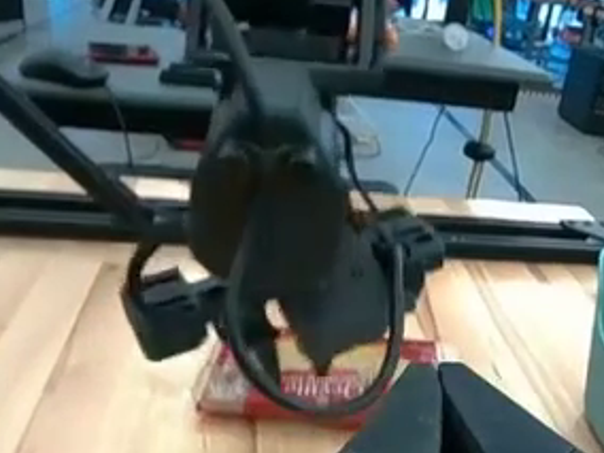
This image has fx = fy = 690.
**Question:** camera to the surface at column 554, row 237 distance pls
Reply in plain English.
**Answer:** 75.4 centimetres, roughly.

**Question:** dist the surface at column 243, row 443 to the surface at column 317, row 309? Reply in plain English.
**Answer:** It comes to 15.5 centimetres.

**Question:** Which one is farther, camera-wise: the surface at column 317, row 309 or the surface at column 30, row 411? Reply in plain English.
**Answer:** the surface at column 30, row 411

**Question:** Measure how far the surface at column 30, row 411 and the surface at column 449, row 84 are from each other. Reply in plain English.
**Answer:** About 71.9 centimetres, straight-line.

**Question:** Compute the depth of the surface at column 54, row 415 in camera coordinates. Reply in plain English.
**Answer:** Looks like 43.7 centimetres.

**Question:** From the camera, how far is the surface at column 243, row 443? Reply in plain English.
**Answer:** Close to 42.3 centimetres.

